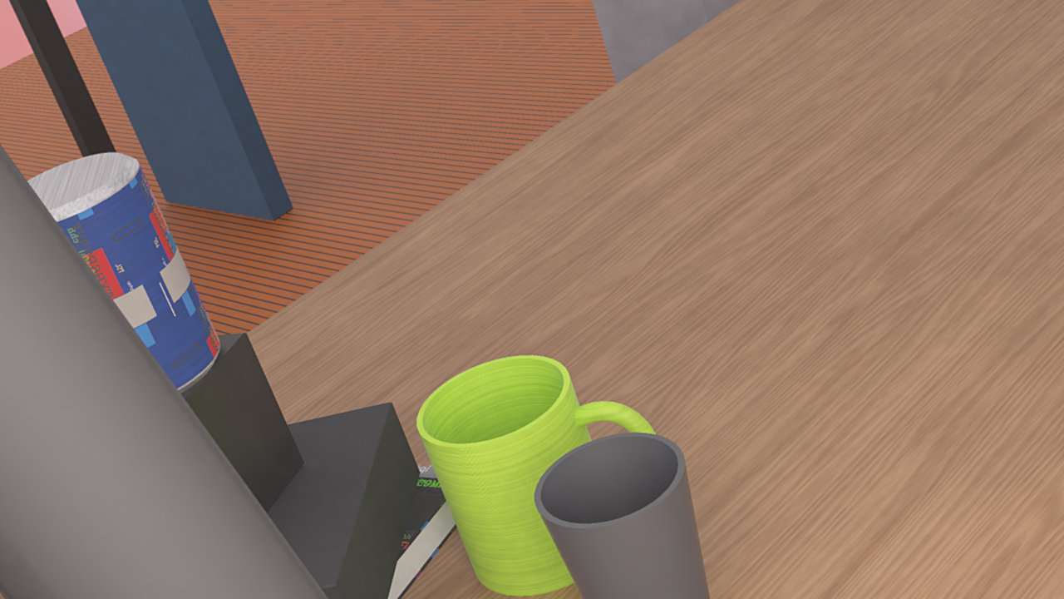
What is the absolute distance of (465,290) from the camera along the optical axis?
1.117 meters

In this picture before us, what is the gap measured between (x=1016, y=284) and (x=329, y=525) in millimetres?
429

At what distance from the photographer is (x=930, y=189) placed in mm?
1036

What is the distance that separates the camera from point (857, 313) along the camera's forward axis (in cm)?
92.3

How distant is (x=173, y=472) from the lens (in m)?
0.399

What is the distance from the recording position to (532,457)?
74.2 cm

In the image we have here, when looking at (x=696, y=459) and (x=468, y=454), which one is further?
(x=696, y=459)

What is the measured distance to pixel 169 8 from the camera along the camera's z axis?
294.5cm

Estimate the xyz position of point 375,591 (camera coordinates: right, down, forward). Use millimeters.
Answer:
(-78, 146, 761)

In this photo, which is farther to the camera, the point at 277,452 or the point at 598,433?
the point at 598,433

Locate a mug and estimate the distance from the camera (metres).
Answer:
[509, 462], 0.740 metres

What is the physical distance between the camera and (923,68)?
4.012ft

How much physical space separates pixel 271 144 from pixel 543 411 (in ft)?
9.350

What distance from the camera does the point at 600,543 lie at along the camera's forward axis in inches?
25.09

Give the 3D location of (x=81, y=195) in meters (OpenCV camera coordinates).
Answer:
(-0.206, -0.047, 0.694)

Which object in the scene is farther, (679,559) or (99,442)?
(679,559)

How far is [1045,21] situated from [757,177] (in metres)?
0.298

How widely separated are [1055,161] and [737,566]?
429mm
